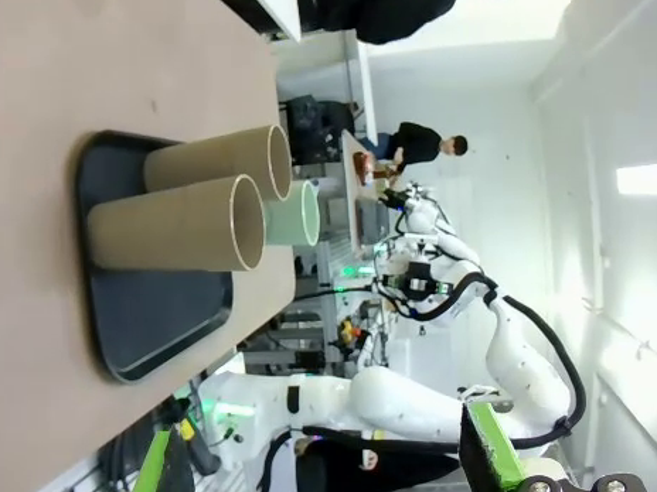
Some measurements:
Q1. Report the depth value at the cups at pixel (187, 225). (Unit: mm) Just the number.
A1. 423

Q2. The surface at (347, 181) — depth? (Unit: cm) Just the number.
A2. 228.5

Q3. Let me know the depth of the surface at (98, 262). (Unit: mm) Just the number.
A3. 463

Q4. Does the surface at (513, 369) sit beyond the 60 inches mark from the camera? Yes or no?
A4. no

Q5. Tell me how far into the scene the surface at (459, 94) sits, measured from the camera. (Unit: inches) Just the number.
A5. 210.2

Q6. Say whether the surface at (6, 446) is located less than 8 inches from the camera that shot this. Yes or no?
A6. no

